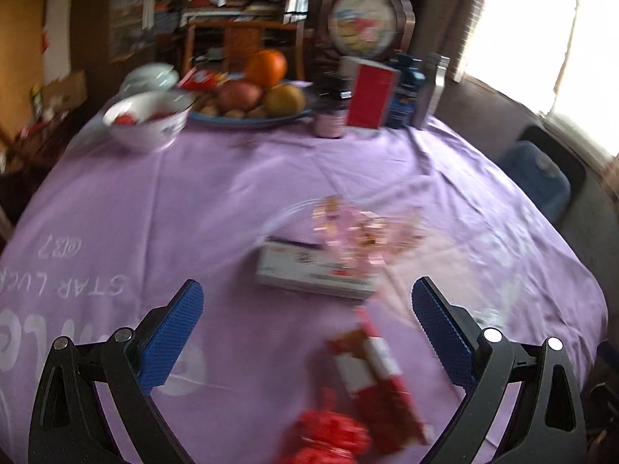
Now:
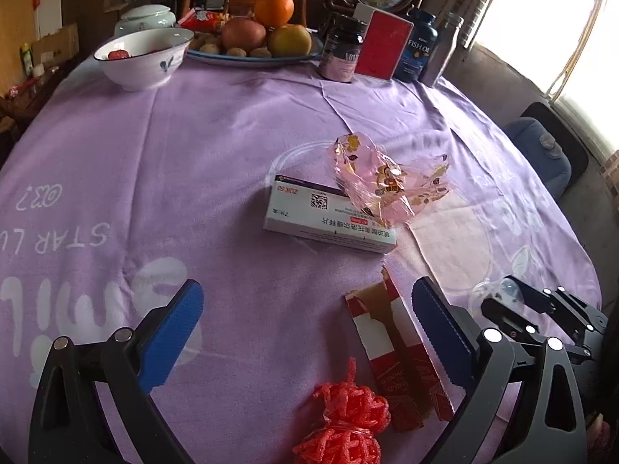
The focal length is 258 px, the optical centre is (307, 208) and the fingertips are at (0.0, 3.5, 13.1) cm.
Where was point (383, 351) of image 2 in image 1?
[362, 384]
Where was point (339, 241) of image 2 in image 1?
[323, 291]
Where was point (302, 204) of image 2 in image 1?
[289, 261]
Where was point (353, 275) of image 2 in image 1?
[337, 320]
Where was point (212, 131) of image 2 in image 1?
[213, 195]
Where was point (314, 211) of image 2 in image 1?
[300, 266]
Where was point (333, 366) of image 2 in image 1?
[317, 398]
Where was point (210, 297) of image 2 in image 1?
[213, 340]
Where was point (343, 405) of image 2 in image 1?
[321, 428]
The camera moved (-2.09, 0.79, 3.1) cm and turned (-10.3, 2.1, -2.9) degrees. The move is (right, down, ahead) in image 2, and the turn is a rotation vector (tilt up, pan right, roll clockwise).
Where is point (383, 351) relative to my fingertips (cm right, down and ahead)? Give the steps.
Same point in image 1: (362, 384)
Lens distortion: significant, but it mostly cancels in the depth
Corrected for the turn = (362, 384) rotated by (10.3, -2.1, 2.9) degrees = (340, 324)
Disparity in x = 340 - 383 = -43 px
Pixels from centre = 340 - 307 = 33 px
Depth = (focal length × move right - pixels from centre × move ahead) / disparity = (258 × (-2.09) - 33 × 3.1) / (-43) = (-539.22 - 102.3) / (-43) = -641.52 / (-43) = 14.9 cm
Right of the camera ≈ 5.1 cm
Down from the camera ≈ 9.6 cm
Offset = (right, down, depth) - fingertips = (5.1, 9.6, 14.9) - (0.0, 3.5, 13.1) = (5.1, 6.1, 1.8) cm
Is that point where the fingertips would close? no
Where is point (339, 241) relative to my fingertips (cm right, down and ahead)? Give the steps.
Same point in image 1: (323, 291)
Lens distortion: small
Corrected for the turn = (323, 291) rotated by (10.3, -2.1, 2.9) degrees = (310, 242)
Disparity in x = 310 - 339 = -29 px
Pixels from centre = 310 - 307 = 3 px
Depth = (focal length × move right - pixels from centre × move ahead) / disparity = (258 × (-2.09) - 3 × 3.1) / (-29) = (-539.22 - 9.3) / (-29) = -548.52 / (-29) = 18.9 cm
Right of the camera = (x - centre x) × depth / focal length = (339 - 307) × 18.9 / 258 = 2.3 cm
Down from the camera = (y - centre y) × depth / focal length = (241 - 208) × 18.9 / 258 = 2.4 cm
Offset = (right, down, depth) - fingertips = (2.3, 2.4, 18.9) - (0.0, 3.5, 13.1) = (2.3, -1.1, 5.8) cm
Is that point where the fingertips would close? no
